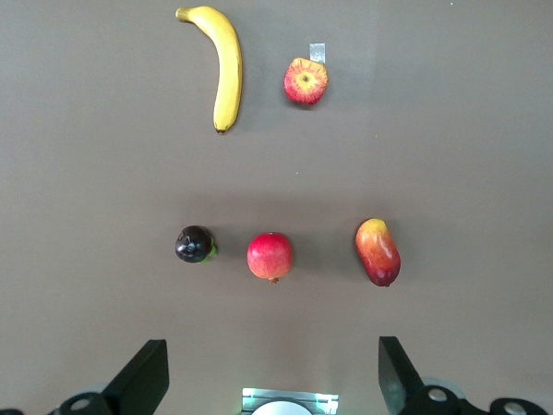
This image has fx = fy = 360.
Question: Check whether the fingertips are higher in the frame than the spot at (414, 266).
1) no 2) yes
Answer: 1

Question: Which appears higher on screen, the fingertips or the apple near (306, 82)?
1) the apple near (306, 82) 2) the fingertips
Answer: 1

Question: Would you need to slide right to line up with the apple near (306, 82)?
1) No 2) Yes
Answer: 2

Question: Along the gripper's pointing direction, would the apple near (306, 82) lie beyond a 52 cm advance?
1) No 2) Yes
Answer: 1

